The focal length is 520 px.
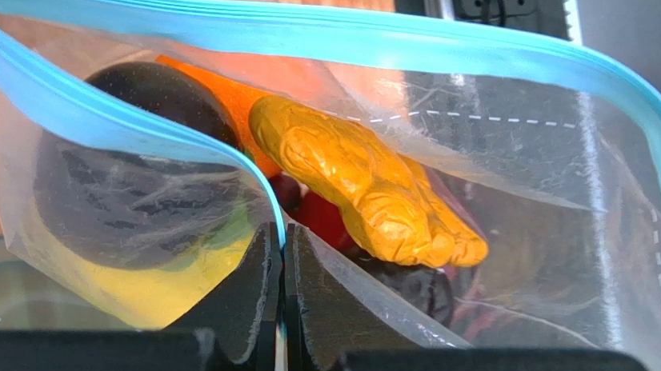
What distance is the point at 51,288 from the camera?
0.986 feet

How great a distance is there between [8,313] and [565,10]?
0.469m

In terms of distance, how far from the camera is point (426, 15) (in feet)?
1.354

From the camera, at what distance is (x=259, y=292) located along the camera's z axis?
95 millimetres

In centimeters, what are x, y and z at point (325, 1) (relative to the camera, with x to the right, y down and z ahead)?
(-0.5, -13.1, 36.8)

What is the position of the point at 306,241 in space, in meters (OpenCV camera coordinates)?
(-0.006, 0.014, 0.130)

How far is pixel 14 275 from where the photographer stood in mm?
293

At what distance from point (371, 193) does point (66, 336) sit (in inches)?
5.20

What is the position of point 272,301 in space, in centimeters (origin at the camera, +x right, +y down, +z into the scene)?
(-1.1, 2.1, 9.4)

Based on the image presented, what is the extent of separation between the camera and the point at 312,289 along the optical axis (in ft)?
0.321

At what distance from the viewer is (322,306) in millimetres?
90

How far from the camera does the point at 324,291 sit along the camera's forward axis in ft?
0.319

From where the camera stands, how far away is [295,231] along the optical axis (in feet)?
0.450

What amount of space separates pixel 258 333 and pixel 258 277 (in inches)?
1.02

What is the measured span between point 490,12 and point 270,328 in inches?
15.32

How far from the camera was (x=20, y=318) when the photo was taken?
11.58 inches

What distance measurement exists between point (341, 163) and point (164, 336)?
128 millimetres
